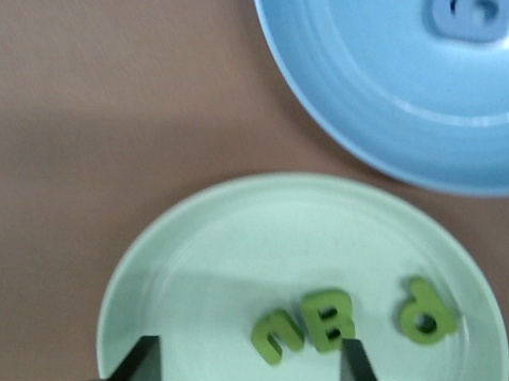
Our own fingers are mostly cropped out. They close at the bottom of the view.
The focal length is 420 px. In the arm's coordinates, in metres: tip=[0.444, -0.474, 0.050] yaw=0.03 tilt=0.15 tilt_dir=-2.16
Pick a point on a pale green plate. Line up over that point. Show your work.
Pale green plate: at (252, 238)
Going straight down, the gripper lands at: (265, 307)
Error right in the picture: about -0.006 m
Error up in the picture: about 0.038 m
Picture right, in the arm's axes = (cos(yaw), sin(yaw)) = (cos(0.03), sin(0.03)) = (1.000, 0.030)
Picture up, in the arm's axes = (-sin(yaw), cos(yaw)) = (-0.030, 1.000)
Move = error right * picture right + error up * picture up = -0.006 * (1.000, 0.030) + 0.038 * (-0.030, 1.000) = (-0.007, 0.038) m
Goal = tip + move = (0.444, -0.474) + (-0.007, 0.038) = (0.437, -0.436) m
Length of the move = sqrt((-0.007)^2 + 0.038^2) = 0.039 m
Lined up to begin with (within 0.02 m)? 0.039 >= 0.02, so no
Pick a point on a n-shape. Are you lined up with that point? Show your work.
N-shape: at (279, 337)
Going straight down, the gripper lands at: (265, 307)
Error right in the picture: about 0.007 m
Error up in the picture: about -0.016 m
Picture right, in the arm's axes = (cos(yaw), sin(yaw)) = (cos(0.03), sin(0.03)) = (1.000, 0.030)
Picture up, in the arm's axes = (-sin(yaw), cos(yaw)) = (-0.030, 1.000)
Move = error right * picture right + error up * picture up = 0.007 * (1.000, 0.030) + (-0.016) * (-0.030, 1.000) = (0.007, -0.016) m
Goal = tip + move = (0.444, -0.474) + (0.007, -0.016) = (0.451, -0.490) m
Length of the move = sqrt(0.007^2 + (-0.016)^2) = 0.017 m
Lined up (within 0.02 m)? 0.017 < 0.02, so yes
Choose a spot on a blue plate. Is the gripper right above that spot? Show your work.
Blue plate: at (358, 89)
Going straight down, the gripper lands at: (265, 307)
Error right in the picture: about 0.044 m
Error up in the picture: about 0.108 m
Picture right, in the arm's axes = (cos(yaw), sin(yaw)) = (cos(0.03), sin(0.03)) = (1.000, 0.030)
Picture up, in the arm's axes = (-sin(yaw), cos(yaw)) = (-0.030, 1.000)
Move = error right * picture right + error up * picture up = 0.044 * (1.000, 0.030) + 0.108 * (-0.030, 1.000) = (0.041, 0.109) m
Goal = tip + move = (0.444, -0.474) + (0.041, 0.109) = (0.485, -0.365) m
Length of the move = sqrt(0.041^2 + 0.109^2) = 0.116 m
Lined up (within 0.02 m)? 0.116 >= 0.02, so no
